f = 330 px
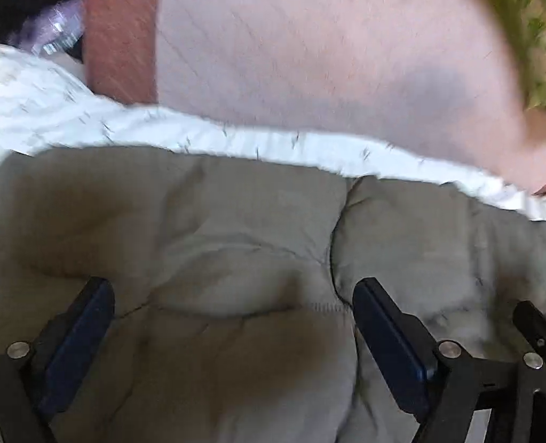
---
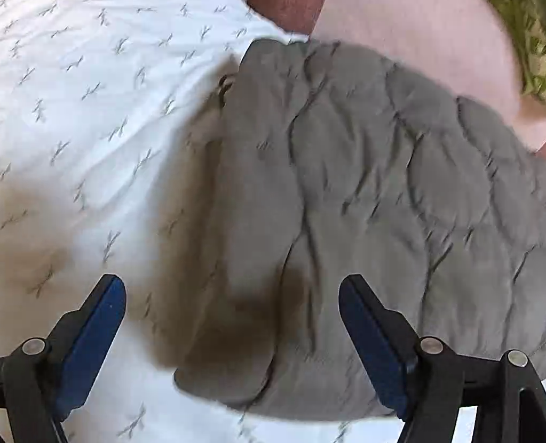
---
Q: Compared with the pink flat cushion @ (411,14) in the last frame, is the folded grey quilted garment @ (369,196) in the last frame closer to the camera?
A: yep
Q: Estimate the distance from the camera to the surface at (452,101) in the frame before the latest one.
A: 303 millimetres
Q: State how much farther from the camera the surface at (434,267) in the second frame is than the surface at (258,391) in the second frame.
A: 47 millimetres
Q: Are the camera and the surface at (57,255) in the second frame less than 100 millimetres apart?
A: nope
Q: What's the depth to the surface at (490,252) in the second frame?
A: 204 millimetres
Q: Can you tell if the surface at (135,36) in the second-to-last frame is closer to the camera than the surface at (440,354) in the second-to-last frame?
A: nope
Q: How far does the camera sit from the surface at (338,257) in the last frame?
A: 165 millimetres
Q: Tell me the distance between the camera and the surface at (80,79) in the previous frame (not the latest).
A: 296 millimetres
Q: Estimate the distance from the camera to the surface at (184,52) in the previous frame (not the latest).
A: 262 millimetres
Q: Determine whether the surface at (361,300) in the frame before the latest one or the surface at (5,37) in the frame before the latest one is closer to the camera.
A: the surface at (361,300) in the frame before the latest one
